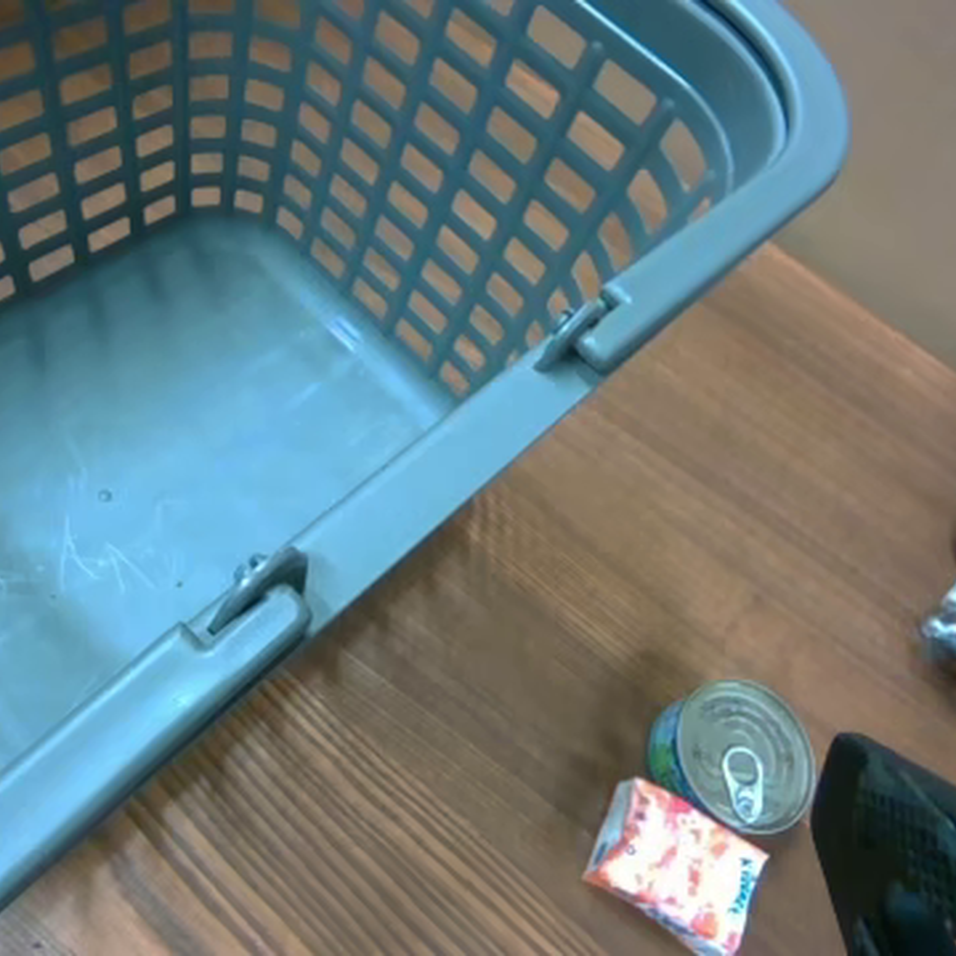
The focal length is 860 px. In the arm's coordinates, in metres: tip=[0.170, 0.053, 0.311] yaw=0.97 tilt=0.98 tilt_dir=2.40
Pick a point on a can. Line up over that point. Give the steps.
Can: pixel (731, 755)
Where the gripper would land: (221, 908)
Offset right in the picture ≈ 0.240 m
Offset up in the picture ≈ 0.071 m
Picture right, in the arm's axes = (cos(yaw), sin(yaw)) = (cos(0.97), sin(0.97)) = (0.565, 0.825)
Picture up, in the arm's axes = (-sin(yaw), cos(yaw)) = (-0.825, 0.565)
Move = offset right × picture right + offset up × picture up = 0.240 × (0.565, 0.825) + 0.071 × (-0.825, 0.565) = (0.077, 0.238) m
New position = tip + move = (0.170, 0.053) + (0.077, 0.238) = (0.247, 0.291) m
Distance to move = √(0.077² + 0.238²) = 0.250 m
Already lined up (within 0.02 m)? 0.250 ≥ 0.02, so no
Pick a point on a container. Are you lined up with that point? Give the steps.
Container: pixel (70, 301)
Where the gripper would land: (221, 908)
Offset right in the picture ≈ -0.112 m
Offset up in the picture ≈ 0.289 m
Picture right, in the arm's axes = (cos(yaw), sin(yaw)) = (cos(0.97), sin(0.97)) = (0.565, 0.825)
Picture up, in the arm's axes = (-sin(yaw), cos(yaw)) = (-0.825, 0.565)
Move = offset right × picture right + offset up × picture up = -0.112 × (0.565, 0.825) + 0.289 × (-0.825, 0.565) = (-0.302, 0.071) m
New position = tip + move = (0.170, 0.053) + (-0.302, 0.071) = (-0.132, 0.124) m
Distance to move = √((-0.302)² + 0.071²) = 0.310 m
Lined up (within 0.02 m)? 0.310 ≥ 0.02, so no
